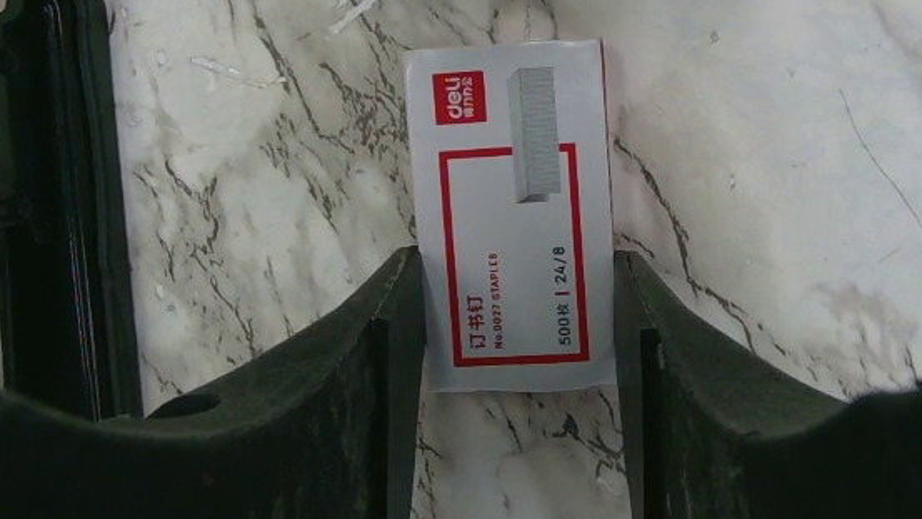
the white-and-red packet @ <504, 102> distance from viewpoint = 14.1 centimetres
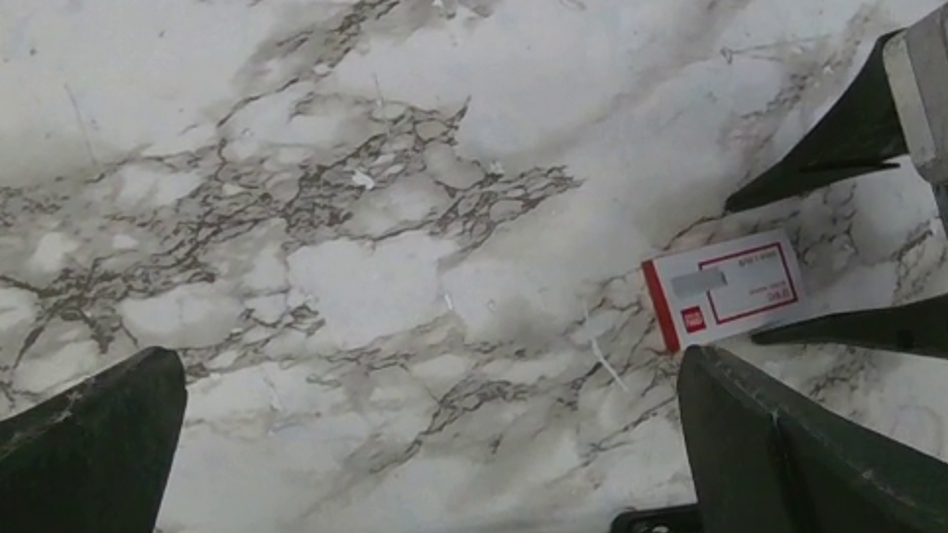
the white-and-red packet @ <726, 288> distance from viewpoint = 35.6 centimetres
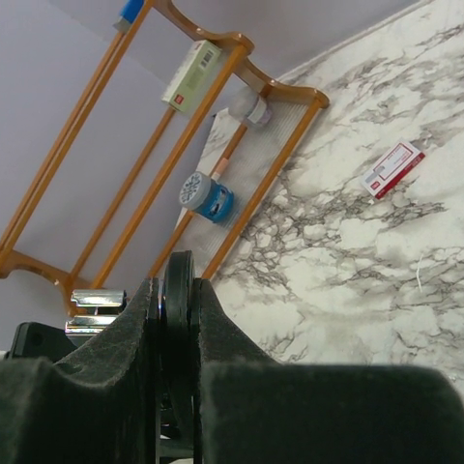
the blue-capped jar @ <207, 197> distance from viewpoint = 68.0 centimetres
